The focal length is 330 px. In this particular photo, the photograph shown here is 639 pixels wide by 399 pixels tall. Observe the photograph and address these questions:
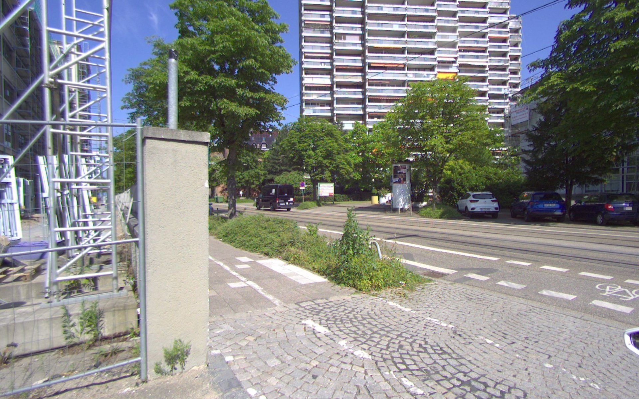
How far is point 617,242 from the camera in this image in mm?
9625

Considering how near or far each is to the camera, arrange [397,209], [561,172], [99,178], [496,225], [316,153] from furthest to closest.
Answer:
[316,153]
[397,209]
[561,172]
[496,225]
[99,178]

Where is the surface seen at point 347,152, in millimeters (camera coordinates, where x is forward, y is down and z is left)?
(48723, -7079, -3837)

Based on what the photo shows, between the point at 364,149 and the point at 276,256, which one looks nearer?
the point at 276,256

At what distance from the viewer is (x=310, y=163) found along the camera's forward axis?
37137 mm

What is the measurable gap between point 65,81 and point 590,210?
1995 cm

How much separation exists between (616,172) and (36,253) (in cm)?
3555

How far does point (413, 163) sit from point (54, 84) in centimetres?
2589

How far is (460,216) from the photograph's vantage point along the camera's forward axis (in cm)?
2010

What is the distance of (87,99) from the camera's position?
5.20 m

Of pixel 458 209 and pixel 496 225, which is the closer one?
pixel 496 225

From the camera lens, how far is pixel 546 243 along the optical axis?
957 centimetres

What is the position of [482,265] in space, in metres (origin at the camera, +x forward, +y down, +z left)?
(7.18, 1.35, -3.51)

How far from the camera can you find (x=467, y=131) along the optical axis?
22534 mm

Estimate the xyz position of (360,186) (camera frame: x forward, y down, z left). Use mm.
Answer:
(49893, -2304, -5922)

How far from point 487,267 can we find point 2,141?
133ft

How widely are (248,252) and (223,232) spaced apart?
3237mm

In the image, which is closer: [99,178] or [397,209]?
[99,178]

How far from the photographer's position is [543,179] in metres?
23.5

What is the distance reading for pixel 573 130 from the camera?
17013mm

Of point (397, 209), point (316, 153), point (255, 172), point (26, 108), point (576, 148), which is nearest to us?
point (576, 148)

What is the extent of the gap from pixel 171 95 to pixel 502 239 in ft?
34.2

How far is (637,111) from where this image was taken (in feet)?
57.4
